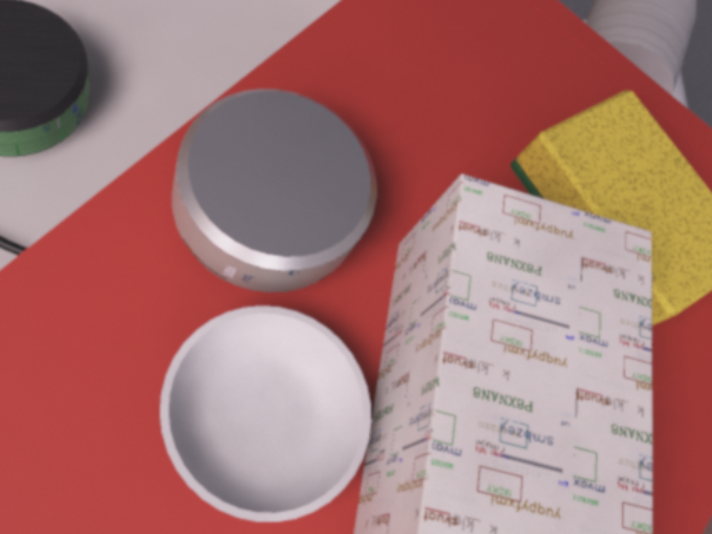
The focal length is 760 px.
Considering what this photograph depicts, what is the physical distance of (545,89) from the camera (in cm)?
41.8

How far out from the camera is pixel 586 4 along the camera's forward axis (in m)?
1.131

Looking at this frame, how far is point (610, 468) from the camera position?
0.873 feet

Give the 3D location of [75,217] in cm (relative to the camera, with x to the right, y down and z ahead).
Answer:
(-11.9, -2.1, 31.4)

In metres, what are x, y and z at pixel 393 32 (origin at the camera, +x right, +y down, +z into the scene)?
(0.019, -0.124, 0.402)

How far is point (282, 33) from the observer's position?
487 mm

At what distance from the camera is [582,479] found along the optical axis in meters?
0.261

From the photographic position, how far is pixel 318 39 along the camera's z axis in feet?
1.267

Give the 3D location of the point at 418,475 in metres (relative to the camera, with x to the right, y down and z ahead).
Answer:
(0.020, 0.068, 0.252)

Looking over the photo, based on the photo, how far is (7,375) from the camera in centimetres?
28.4

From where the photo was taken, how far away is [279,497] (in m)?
0.288

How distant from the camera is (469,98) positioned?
1.314ft
